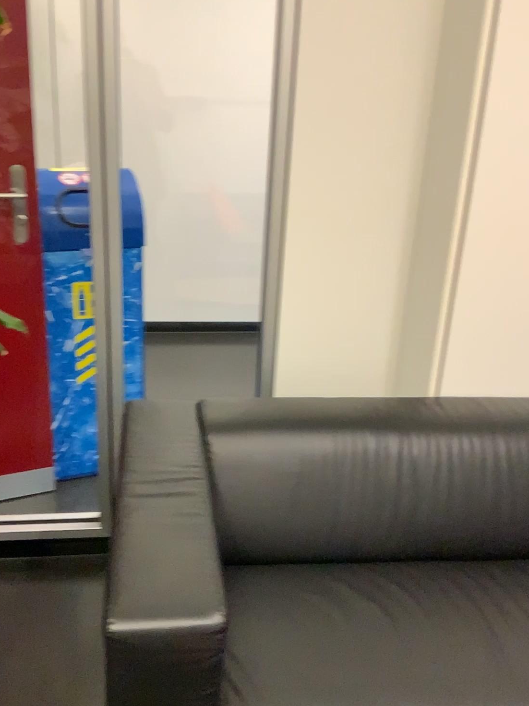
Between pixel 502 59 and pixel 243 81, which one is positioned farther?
pixel 243 81

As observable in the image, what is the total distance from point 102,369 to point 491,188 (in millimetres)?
1114

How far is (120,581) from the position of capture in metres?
1.24

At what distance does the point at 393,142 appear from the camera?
2.06 meters

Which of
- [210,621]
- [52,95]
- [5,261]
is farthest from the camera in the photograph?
[52,95]

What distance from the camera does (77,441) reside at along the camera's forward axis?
2656 millimetres

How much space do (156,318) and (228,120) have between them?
114 cm

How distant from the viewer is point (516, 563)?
176cm

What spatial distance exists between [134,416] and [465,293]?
0.87 m

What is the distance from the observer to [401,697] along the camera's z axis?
1.32 metres

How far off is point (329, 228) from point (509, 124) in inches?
20.1

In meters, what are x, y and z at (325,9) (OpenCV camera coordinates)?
(0.15, -0.83, 1.90)

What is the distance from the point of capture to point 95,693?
1.81 meters

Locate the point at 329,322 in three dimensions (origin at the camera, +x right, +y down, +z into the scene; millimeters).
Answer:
(182, -85, 2175)

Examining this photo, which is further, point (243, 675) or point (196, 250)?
point (196, 250)

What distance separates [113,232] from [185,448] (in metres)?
0.67

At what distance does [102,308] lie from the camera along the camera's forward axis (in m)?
2.08

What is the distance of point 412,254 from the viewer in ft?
6.83

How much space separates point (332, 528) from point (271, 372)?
57 cm

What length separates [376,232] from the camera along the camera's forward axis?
2.13 meters

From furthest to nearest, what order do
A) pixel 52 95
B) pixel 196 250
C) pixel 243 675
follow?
1. pixel 196 250
2. pixel 52 95
3. pixel 243 675

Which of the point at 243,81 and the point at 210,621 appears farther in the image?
the point at 243,81

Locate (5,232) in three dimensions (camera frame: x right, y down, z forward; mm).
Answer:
(-762, -354, 2247)
